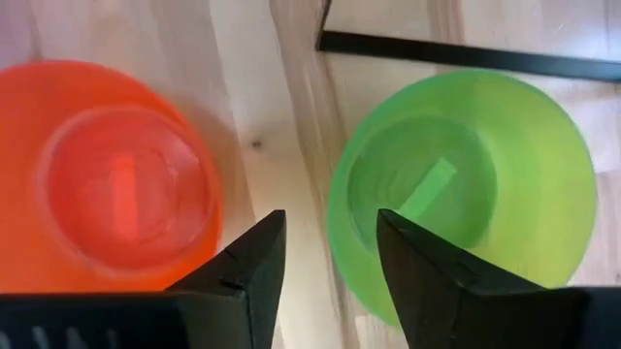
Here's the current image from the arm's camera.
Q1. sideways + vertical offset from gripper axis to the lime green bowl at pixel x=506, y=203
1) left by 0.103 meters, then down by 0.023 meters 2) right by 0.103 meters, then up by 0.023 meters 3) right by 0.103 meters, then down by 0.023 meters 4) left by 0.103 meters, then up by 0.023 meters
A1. 3

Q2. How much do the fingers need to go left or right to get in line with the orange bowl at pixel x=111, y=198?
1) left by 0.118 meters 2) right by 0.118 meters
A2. 1

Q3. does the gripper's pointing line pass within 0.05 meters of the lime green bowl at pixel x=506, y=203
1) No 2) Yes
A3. 1

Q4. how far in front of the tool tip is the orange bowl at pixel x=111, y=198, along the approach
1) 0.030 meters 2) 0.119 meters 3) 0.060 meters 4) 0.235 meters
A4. 3

